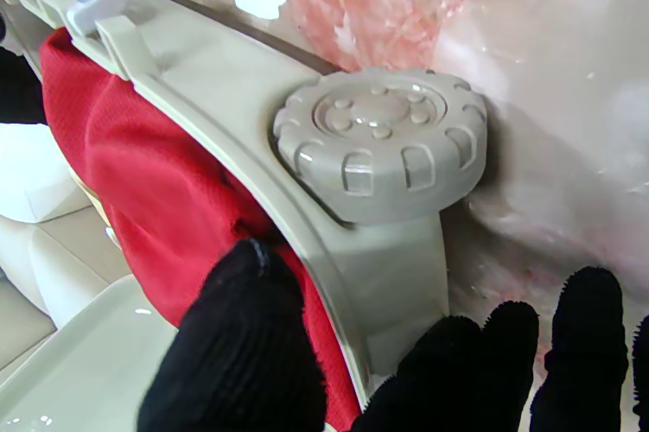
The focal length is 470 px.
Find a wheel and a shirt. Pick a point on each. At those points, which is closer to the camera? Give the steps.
Wheel: at (379, 142), depth ≈ 11.0 cm
Shirt: at (155, 181), depth ≈ 15.8 cm
Comparison: 11.0 < 15.8
Closer: wheel
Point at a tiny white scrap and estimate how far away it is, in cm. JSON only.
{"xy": [258, 5], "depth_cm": 19.1}
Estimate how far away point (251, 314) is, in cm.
7.2
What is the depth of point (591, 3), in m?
0.101
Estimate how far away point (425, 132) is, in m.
0.113
